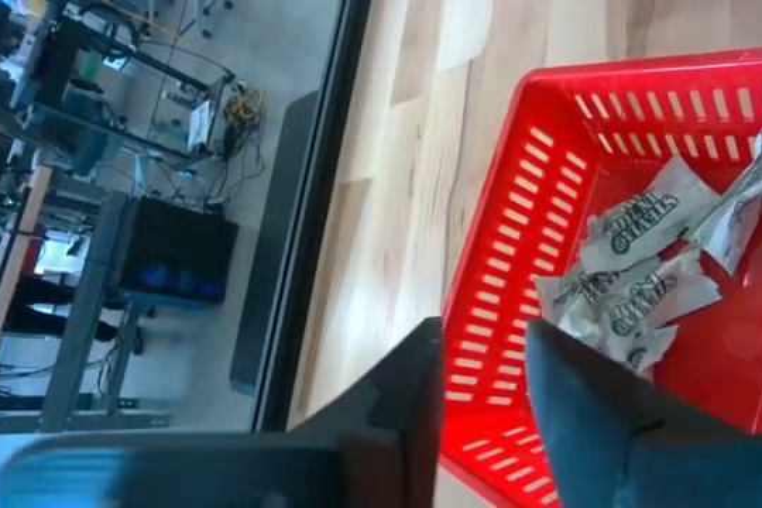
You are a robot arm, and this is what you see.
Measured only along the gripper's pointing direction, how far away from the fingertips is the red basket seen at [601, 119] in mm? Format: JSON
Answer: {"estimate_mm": 91}
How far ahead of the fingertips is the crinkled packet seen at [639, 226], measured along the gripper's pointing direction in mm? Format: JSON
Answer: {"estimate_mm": 81}
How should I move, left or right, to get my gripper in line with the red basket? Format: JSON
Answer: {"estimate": "right"}
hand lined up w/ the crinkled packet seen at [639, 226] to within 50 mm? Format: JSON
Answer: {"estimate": false}
